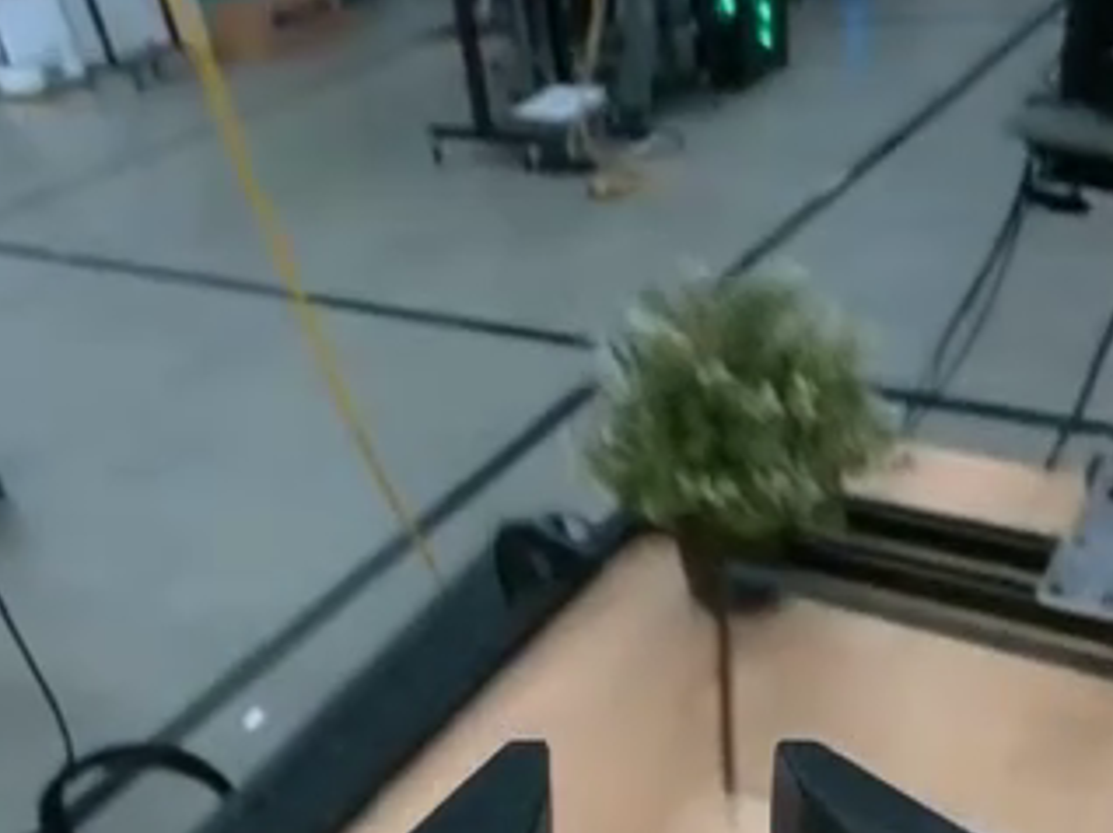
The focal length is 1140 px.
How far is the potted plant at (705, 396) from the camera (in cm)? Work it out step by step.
True span: about 17.1 cm
Edge pixels: (604, 372), (889, 440)
Span in the image = sqrt((889 - 604)^2 + (440 - 372)^2) = 293 px
Distance from the camera = focal length * true span / span in the image = 1140 * 17.1 / 293 = 66.5 cm
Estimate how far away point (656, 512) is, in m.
0.641
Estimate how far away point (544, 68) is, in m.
4.478
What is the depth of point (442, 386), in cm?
307.4
